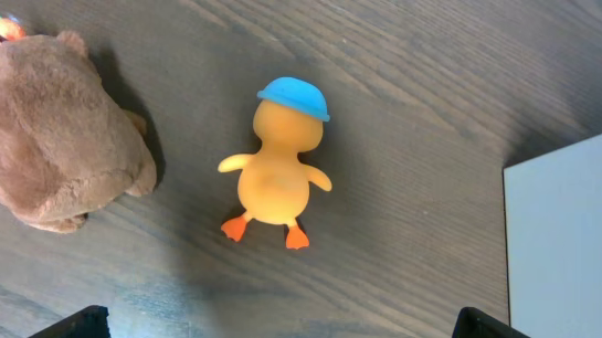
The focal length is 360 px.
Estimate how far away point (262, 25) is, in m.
0.30
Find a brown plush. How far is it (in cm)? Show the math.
Location: (64, 156)
Opposite edges: (8, 41), (95, 208)
Span in pixels = √((95 - 8)² + (208 - 41)²) = 188 px
Physical span ≈ 9.6 cm
Depth = focal length × physical span / span in pixels = 360 × 9.6 / 188 = 18.4 cm
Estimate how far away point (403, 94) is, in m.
0.32
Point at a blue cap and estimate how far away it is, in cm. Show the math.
Location: (287, 92)
Opposite edges: (269, 85), (326, 105)
Span in pixels = √((326 - 269)² + (105 - 85)²) = 60 px
Physical span ≈ 4.2 cm
Depth = focal length × physical span / span in pixels = 360 × 4.2 / 60 = 25.2 cm
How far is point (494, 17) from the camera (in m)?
0.36
